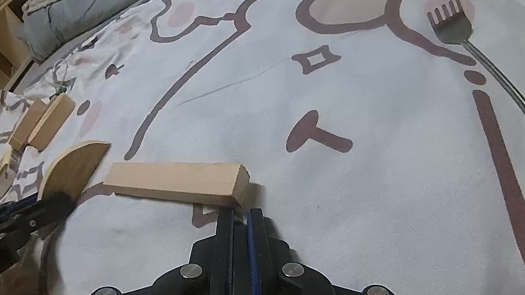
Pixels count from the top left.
gripper aperture needed for the long rectangular wooden block @ 206,183?

20 mm or so.

